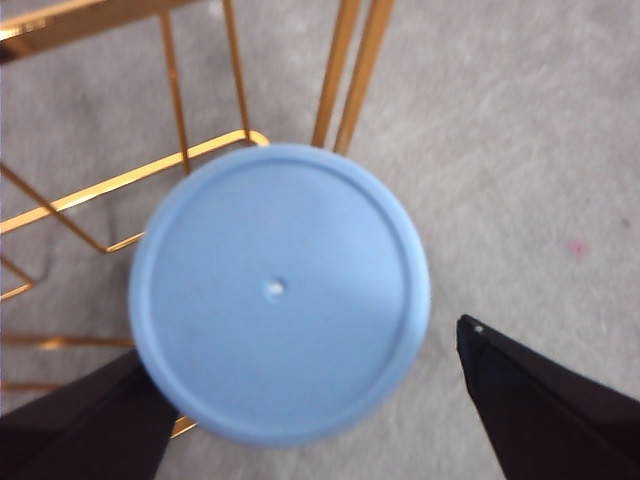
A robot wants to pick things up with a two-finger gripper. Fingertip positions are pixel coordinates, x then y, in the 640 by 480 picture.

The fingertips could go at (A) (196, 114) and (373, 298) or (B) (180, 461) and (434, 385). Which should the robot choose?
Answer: B

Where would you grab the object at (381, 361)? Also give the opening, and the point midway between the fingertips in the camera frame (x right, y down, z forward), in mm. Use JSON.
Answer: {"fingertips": [[112, 309], [440, 312]], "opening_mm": 77, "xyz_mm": [-11, 17, 108]}

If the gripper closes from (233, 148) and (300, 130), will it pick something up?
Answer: No

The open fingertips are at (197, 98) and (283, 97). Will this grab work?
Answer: No

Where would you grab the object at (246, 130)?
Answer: [[213, 71], [260, 70]]

